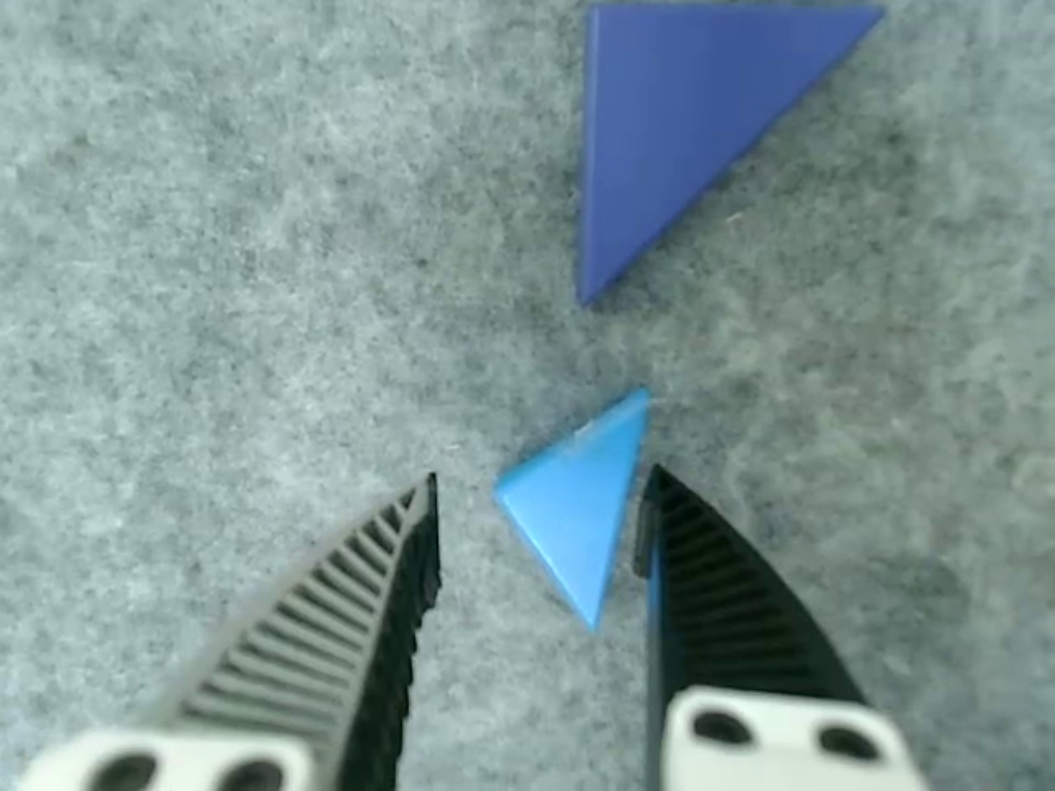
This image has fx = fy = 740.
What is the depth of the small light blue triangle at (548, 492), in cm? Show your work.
True size: about 2.4 cm
Opposite edges: (500, 481), (622, 510)
Size in pixels = sqrt((622 - 500)^2 + (510 - 481)^2) = 125 px
Distance from the camera = focal length * true size / size in pixels = 740 * 2.4 / 125 = 14.2 cm
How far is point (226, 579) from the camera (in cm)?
15.2
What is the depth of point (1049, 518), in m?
0.149
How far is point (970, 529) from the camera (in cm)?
14.9
